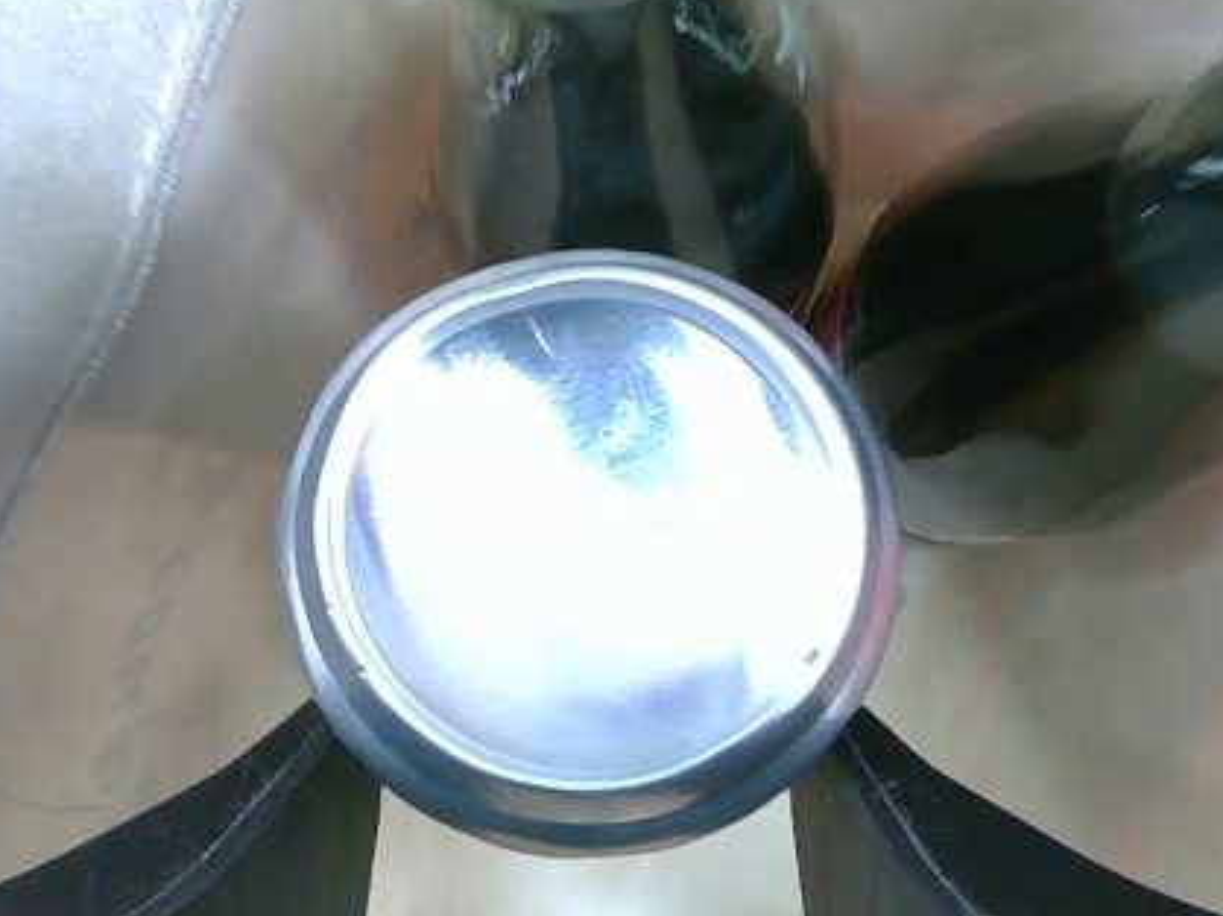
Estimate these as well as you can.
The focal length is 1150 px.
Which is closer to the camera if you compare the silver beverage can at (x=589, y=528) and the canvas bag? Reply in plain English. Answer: Should be the silver beverage can.
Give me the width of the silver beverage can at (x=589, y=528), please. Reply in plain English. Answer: 5.6 centimeters, roughly.
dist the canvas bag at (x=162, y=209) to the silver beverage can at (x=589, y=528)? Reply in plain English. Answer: They're about 6.3 centimeters apart.
